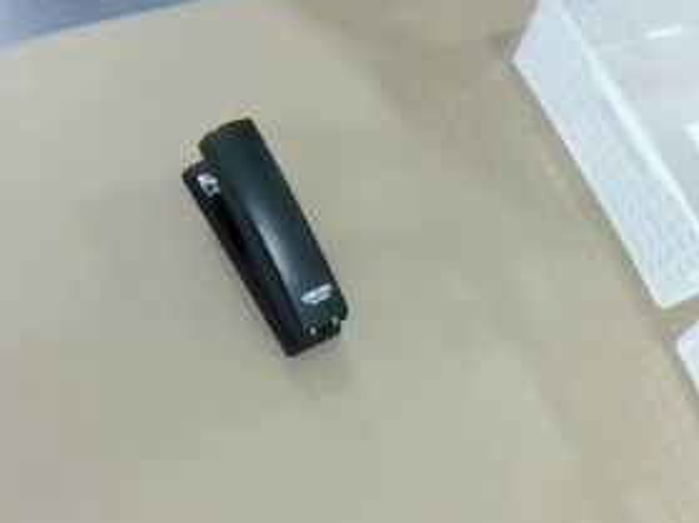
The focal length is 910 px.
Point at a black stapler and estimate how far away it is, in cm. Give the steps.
Location: (236, 181)
Endpoints: (208, 132), (322, 341)
Size in the image = sqrt((322 - 208)^2 + (341 - 132)^2) = 238 px
Actual size ≈ 11.9 cm
Distance = focal length * actual size / size in the image = 910 * 11.9 / 238 = 45.5 cm
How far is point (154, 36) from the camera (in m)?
0.516
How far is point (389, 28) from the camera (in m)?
0.549
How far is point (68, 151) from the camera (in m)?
0.482
